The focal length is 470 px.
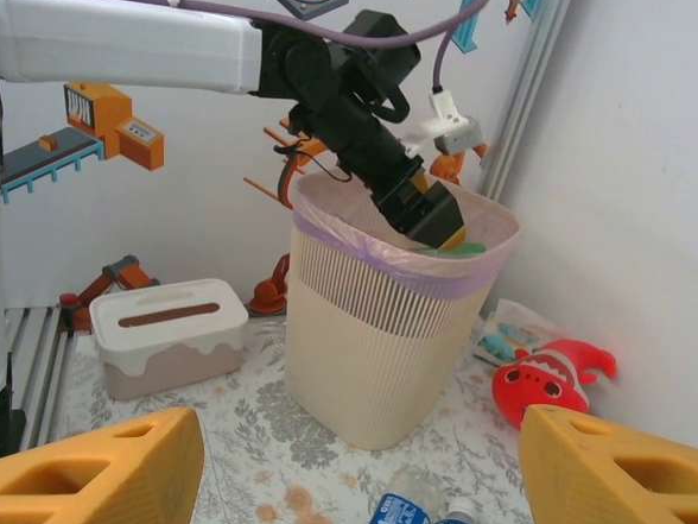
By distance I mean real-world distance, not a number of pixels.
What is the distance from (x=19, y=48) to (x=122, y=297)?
0.411 m

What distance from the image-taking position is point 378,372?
1.728 feet

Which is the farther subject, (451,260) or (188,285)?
(188,285)

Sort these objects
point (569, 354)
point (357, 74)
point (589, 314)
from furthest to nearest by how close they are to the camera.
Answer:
point (589, 314)
point (569, 354)
point (357, 74)

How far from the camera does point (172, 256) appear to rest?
761 mm

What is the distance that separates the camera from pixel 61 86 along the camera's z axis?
1.932 ft

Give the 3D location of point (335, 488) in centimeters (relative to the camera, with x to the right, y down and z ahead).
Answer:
(-1.6, 26.6, 54.8)

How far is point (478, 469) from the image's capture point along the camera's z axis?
0.608 meters

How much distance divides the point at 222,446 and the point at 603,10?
85.9cm

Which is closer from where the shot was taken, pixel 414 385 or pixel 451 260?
pixel 451 260

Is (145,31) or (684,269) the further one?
(684,269)

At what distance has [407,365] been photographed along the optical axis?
519 mm

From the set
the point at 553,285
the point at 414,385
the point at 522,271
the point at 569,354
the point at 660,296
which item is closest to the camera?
the point at 414,385

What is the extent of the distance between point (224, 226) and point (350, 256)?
14.32 inches

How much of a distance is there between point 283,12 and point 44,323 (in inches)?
22.44

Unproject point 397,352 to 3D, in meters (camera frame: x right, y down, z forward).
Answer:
(0.052, 0.098, 0.507)

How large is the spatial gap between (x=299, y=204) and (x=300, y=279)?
9.4 cm

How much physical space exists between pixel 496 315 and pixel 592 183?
27.1 cm

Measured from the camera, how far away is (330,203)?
2.128ft

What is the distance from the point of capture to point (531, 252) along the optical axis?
0.884m

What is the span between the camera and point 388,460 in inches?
23.54

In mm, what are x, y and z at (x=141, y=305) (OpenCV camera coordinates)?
(-280, 59, 637)

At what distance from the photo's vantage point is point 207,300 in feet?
2.220
